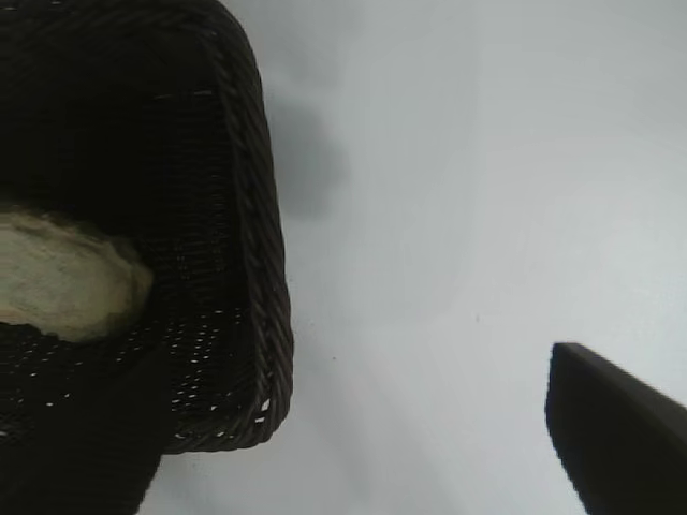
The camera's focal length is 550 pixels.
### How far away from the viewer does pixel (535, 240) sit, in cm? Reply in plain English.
The z-distance from the camera to pixel (535, 240) is 29.5 cm.

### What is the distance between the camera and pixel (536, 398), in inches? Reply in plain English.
Pixel (536, 398) lies at roughly 12.2 in from the camera.

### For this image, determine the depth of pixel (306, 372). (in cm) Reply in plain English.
Relative to the camera, pixel (306, 372) sits at a depth of 32.0 cm.

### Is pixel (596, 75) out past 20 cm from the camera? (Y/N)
Y

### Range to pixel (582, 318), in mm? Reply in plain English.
Relative to the camera, pixel (582, 318) sits at a depth of 300 mm.

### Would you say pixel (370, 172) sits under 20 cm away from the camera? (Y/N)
N

